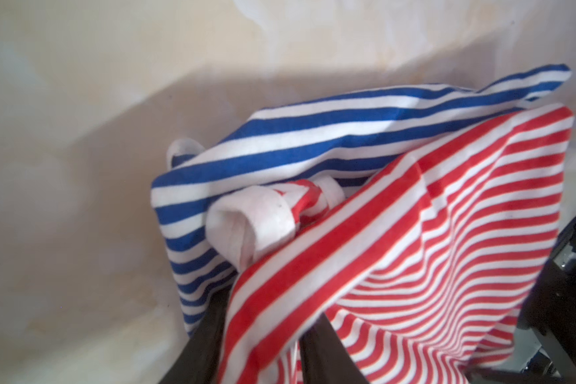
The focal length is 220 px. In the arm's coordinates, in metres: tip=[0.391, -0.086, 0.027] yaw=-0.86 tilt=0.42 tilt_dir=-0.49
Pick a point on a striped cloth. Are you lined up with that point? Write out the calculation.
Striped cloth: pixel (338, 136)
Where the gripper would land: (243, 279)
Offset right in the picture ~ 0.033 m
Offset up in the picture ~ 0.066 m
Picture right, in the arm's axes = (cos(yaw), sin(yaw)) = (cos(-0.86), sin(-0.86)) = (0.652, -0.758)
Picture up, in the arm's axes = (-sin(yaw), cos(yaw)) = (0.758, 0.652)
Move = offset right * picture right + offset up * picture up = 0.033 * (0.652, -0.758) + 0.066 * (0.758, 0.652) = (0.072, 0.018) m
Target = tip + move = (0.391, -0.086) + (0.072, 0.018) = (0.463, -0.068) m
Length of the move = sqrt(0.072**2 + 0.018**2) = 0.074 m
Lined up (within 0.02 m)? 0.074 >= 0.02, so no
